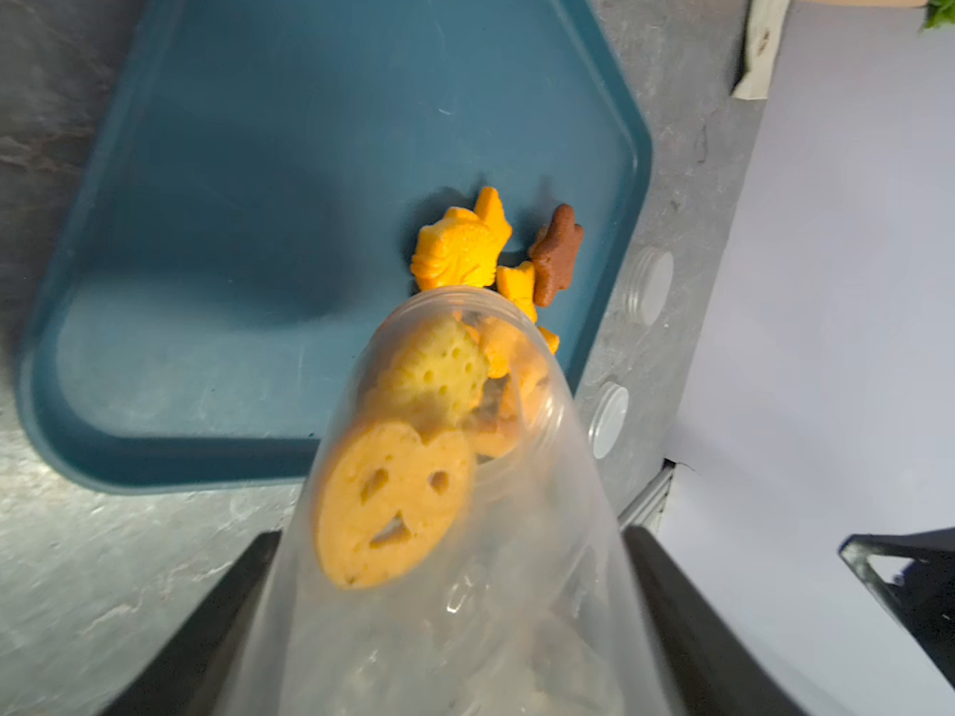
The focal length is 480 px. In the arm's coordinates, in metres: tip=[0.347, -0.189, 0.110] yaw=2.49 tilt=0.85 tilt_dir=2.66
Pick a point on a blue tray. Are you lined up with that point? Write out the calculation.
Blue tray: pixel (342, 88)
Spot straight below the gripper: (229, 392)
Gap right in the picture ~ 0.048 m
Gap up in the picture ~ 0.084 m
Picture right, in the arm's axes = (cos(yaw), sin(yaw)) = (cos(2.49), sin(2.49)) = (-0.795, 0.606)
Picture up, in the arm's axes = (-sin(yaw), cos(yaw)) = (-0.606, -0.795)
Move = gap right * picture right + gap up * picture up = 0.048 * (-0.795, 0.606) + 0.084 * (-0.606, -0.795) = (-0.089, -0.038) m
Target = tip + move = (0.347, -0.189) + (-0.089, -0.038) = (0.258, -0.227) m
Length of the move = sqrt((-0.089)**2 + (-0.038)**2) = 0.097 m
Lined up (within 0.02 m)? 0.097 >= 0.02, so no
